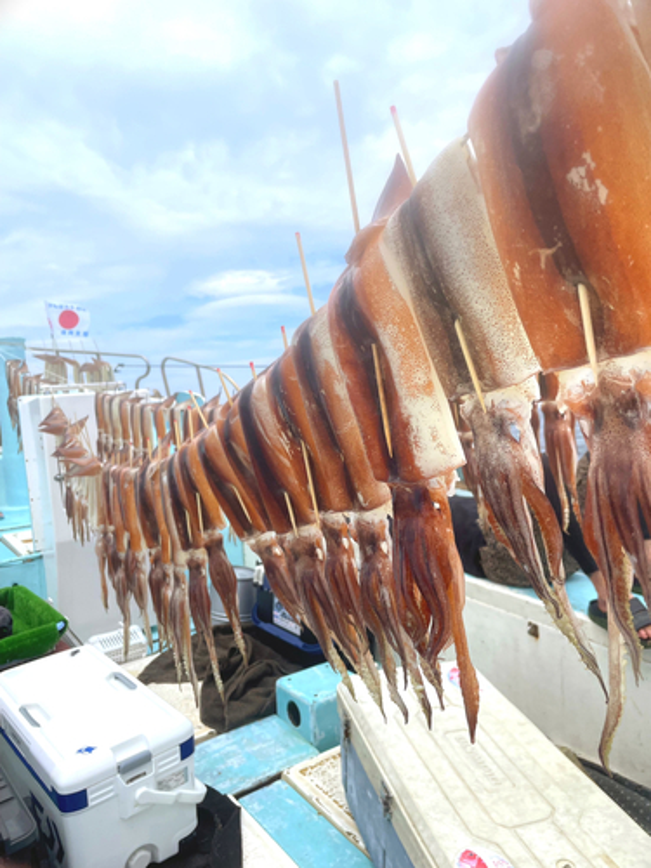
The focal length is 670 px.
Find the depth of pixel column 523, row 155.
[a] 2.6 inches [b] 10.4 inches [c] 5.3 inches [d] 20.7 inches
[d]
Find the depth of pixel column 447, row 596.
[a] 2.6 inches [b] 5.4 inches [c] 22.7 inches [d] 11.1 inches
[c]
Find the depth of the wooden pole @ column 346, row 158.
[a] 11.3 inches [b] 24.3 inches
[b]
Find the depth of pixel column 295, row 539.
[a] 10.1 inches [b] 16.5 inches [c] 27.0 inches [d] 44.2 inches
[c]
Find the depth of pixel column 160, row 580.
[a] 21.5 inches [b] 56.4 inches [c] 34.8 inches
[c]
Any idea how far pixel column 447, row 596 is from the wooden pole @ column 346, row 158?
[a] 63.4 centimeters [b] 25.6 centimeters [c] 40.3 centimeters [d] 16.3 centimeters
[c]
